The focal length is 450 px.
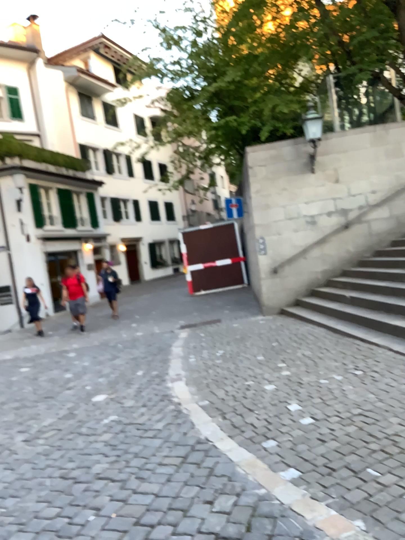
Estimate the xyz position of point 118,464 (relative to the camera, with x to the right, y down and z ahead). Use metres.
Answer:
(-0.61, 1.46, 3.31)

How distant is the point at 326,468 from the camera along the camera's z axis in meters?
2.79

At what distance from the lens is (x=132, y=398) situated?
4898 millimetres

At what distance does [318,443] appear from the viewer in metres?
3.15

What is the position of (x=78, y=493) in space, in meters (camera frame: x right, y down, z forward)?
(-0.80, 1.49, 2.96)

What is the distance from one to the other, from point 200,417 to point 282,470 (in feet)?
4.26

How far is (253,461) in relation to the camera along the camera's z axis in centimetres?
304

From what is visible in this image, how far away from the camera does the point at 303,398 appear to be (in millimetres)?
4035

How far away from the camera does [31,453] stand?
374 cm

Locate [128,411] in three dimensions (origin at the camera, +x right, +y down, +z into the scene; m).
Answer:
(-0.72, 1.46, 4.51)

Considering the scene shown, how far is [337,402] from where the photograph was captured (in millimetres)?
3807

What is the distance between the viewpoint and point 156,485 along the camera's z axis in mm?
2908

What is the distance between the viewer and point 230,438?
11.4 feet

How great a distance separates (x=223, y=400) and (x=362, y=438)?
5.14ft
